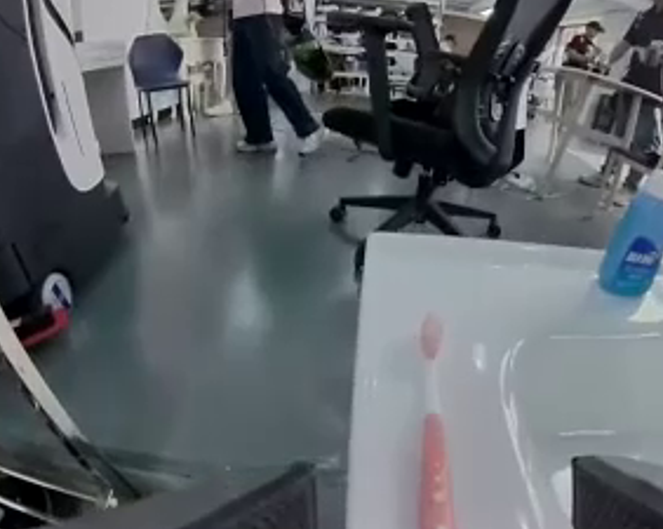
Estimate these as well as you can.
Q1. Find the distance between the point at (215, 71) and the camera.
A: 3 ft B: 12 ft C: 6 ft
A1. B

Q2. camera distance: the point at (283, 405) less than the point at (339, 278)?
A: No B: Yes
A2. B

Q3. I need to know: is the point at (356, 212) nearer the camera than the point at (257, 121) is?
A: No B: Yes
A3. B

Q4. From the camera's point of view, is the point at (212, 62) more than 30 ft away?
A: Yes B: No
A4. B

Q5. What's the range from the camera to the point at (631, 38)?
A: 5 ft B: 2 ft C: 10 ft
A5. A

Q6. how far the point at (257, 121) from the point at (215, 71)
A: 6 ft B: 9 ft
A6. A

